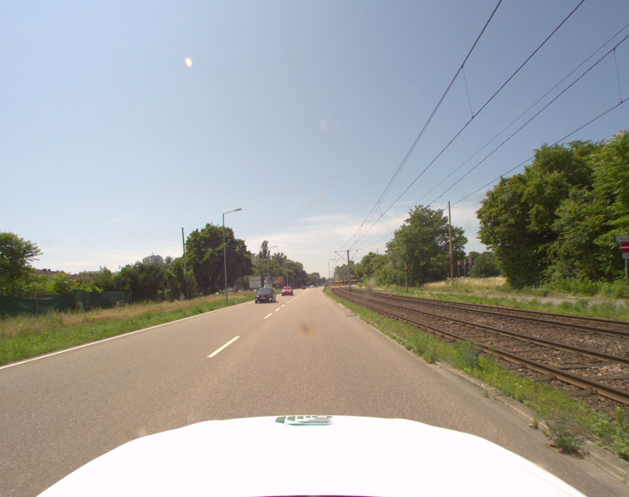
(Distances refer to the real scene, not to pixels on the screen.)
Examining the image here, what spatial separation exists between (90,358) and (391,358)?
681cm

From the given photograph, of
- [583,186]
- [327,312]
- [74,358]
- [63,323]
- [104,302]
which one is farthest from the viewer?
[104,302]

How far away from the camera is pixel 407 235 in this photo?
5448 cm

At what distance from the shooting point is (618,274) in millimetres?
21164

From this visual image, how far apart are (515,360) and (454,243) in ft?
173

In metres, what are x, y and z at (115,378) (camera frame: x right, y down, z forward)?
(-3.44, 2.21, 5.68)

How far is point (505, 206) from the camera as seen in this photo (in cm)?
2915

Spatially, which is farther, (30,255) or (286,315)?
(30,255)

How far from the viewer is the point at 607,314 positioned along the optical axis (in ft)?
38.5

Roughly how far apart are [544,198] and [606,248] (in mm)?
6697

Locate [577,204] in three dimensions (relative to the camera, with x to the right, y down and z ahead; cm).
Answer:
(1637, -257, 2308)

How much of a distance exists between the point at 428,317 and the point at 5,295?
27236 millimetres

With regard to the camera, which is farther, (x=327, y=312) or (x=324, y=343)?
(x=327, y=312)

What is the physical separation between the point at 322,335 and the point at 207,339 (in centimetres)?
348

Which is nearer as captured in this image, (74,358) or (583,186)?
(74,358)

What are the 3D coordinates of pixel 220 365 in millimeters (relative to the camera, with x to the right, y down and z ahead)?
(-1848, 2260, 6542)

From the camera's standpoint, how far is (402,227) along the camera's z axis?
2308 inches

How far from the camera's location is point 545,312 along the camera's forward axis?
14.5 m

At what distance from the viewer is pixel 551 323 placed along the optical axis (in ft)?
35.2

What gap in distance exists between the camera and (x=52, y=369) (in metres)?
6.64

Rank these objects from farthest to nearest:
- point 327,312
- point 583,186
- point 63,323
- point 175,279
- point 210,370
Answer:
point 175,279 → point 583,186 → point 327,312 → point 63,323 → point 210,370

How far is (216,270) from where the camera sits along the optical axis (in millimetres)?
76683

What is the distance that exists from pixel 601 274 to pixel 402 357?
22541 millimetres
